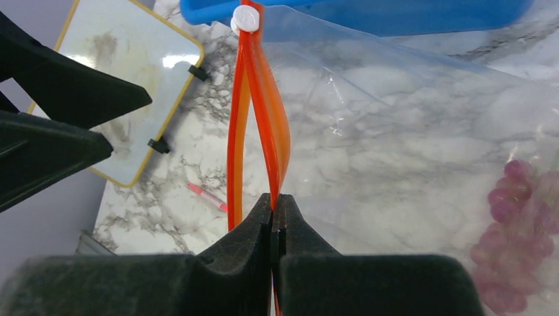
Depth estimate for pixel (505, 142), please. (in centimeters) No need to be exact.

27

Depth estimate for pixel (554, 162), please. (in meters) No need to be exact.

0.24

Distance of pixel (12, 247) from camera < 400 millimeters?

no

